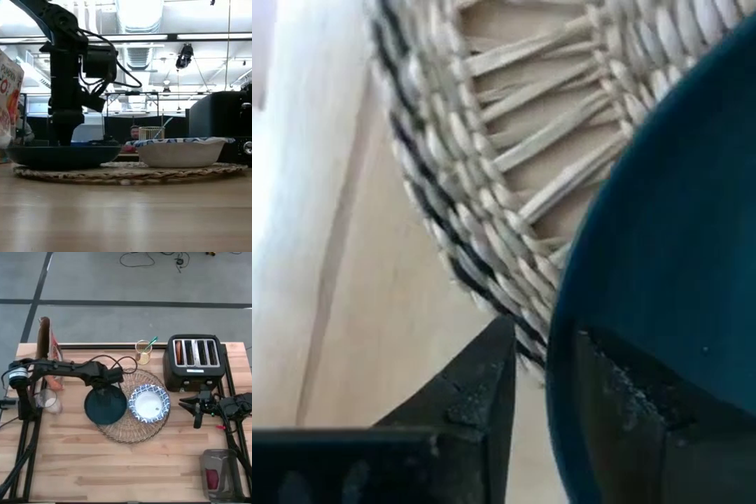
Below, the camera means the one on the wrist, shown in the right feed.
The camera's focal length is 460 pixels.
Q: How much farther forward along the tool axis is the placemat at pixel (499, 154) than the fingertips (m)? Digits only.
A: 0.041
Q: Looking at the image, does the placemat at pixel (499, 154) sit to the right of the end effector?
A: Nope
